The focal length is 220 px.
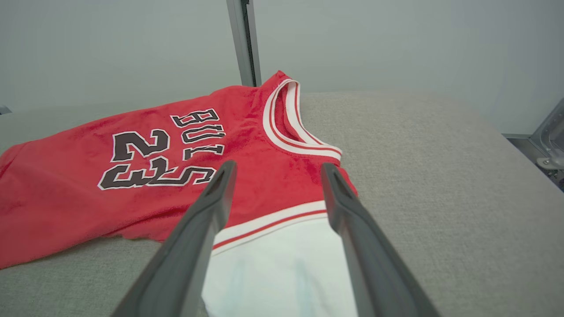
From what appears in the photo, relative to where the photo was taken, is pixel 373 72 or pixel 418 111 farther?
pixel 373 72

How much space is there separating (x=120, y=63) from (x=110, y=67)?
0.041 metres

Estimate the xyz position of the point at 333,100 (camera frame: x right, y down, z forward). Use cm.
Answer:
(9.4, -10.0, 38.3)

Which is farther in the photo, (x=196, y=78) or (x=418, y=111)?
(x=196, y=78)

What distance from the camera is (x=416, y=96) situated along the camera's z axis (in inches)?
15.01

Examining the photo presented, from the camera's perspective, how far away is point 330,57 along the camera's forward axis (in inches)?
24.22

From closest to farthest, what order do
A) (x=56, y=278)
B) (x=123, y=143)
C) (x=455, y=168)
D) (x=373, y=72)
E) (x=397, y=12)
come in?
(x=56, y=278), (x=455, y=168), (x=123, y=143), (x=397, y=12), (x=373, y=72)

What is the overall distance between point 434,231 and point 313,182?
120mm

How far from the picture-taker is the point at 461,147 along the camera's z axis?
0.275 m

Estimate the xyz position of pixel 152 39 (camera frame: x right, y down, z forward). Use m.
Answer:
(-0.366, -0.333, 0.601)

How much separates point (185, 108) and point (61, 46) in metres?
0.659

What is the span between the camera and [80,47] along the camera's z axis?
0.620m

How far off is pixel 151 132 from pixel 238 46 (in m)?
0.435

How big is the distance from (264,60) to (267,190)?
0.523m

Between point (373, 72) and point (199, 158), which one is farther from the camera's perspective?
point (373, 72)

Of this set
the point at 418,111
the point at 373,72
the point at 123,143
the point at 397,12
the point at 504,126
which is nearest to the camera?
the point at 123,143

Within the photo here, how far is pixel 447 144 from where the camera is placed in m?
0.278

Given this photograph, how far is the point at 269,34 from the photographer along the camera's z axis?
1.919 feet

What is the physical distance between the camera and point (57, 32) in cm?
59.1

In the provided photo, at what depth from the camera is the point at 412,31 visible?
555mm

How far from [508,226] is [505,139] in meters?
0.166

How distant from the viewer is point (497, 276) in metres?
0.165

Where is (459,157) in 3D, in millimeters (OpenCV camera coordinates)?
(221, 2, 260)
